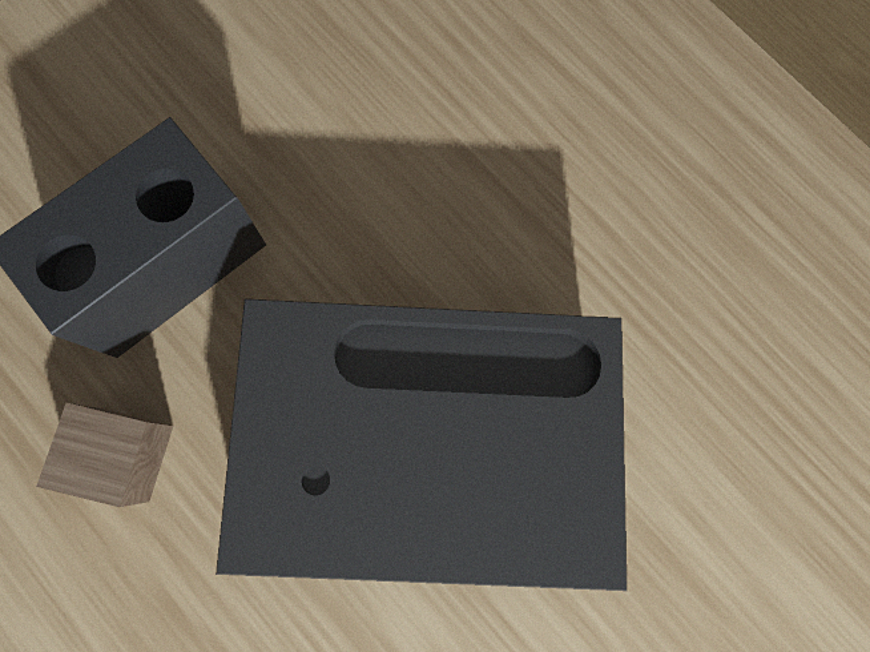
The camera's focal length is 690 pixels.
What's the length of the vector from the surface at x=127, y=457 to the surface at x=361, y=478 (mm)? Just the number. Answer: 87
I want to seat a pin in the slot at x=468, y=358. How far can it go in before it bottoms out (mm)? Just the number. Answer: 9
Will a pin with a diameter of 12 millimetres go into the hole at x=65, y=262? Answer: Yes.
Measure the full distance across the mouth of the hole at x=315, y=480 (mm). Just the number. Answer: 9
